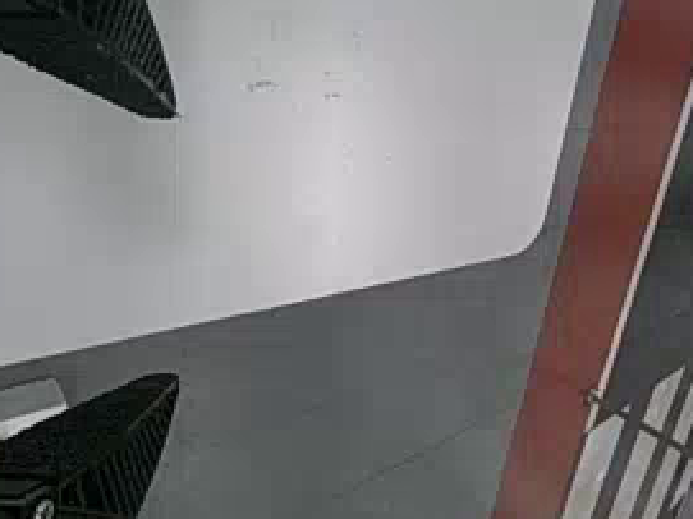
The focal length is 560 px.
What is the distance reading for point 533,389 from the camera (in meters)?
2.54

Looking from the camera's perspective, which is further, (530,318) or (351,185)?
(530,318)

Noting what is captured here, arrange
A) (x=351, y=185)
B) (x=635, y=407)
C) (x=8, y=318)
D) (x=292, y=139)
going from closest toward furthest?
(x=8, y=318) < (x=292, y=139) < (x=351, y=185) < (x=635, y=407)

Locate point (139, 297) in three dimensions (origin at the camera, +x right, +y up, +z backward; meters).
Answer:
(-0.111, -0.020, -0.309)

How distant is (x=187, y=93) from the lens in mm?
283

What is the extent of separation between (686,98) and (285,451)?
2.40 metres

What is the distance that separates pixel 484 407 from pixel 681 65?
5.773 feet

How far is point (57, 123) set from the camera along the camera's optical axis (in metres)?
0.25

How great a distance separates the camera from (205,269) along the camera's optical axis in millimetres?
327

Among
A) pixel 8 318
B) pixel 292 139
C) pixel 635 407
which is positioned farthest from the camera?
pixel 635 407

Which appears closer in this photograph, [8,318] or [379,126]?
[8,318]

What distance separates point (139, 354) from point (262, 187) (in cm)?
100.7

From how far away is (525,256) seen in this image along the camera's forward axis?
2083 millimetres

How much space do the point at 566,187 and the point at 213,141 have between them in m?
2.02

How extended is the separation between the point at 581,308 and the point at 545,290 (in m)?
0.41

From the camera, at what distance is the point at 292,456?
65.96 inches

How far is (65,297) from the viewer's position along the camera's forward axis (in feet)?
0.93

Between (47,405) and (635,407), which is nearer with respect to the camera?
(47,405)

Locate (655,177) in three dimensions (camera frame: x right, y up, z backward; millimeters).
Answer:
(1519, 401, -2589)

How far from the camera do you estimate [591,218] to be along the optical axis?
2313 millimetres

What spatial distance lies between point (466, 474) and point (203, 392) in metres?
1.49

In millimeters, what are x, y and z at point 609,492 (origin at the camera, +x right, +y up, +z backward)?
(1901, -1681, -3888)

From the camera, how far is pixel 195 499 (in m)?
1.49
